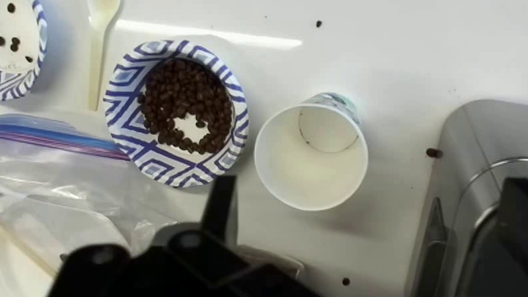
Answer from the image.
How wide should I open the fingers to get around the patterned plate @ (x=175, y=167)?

Approximately 150 millimetres.

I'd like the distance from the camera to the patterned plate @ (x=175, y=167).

Approximately 515 millimetres.

